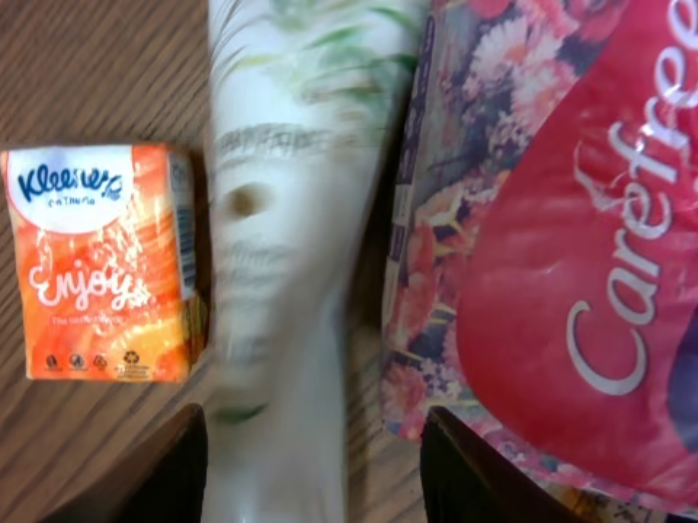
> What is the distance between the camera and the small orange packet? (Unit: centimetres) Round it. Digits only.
14
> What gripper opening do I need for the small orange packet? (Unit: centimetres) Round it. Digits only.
5
